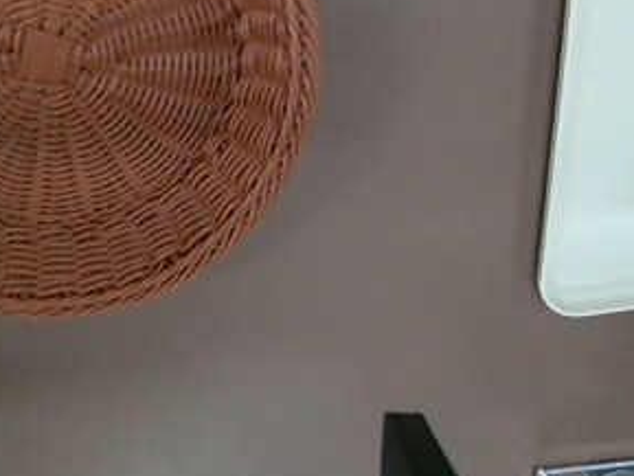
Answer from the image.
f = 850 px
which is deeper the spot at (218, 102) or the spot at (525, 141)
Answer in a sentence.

The spot at (525, 141) is the more distant one.

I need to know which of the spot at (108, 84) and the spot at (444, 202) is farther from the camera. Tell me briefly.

Farther: the spot at (444, 202)

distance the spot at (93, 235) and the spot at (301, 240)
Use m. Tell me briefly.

roughly 0.139 m

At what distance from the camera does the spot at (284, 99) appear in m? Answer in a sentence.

It's about 0.461 m away.

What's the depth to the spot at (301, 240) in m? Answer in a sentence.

The camera is 0.568 m from the spot at (301, 240).

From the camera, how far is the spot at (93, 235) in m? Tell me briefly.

Looks like 0.507 m.

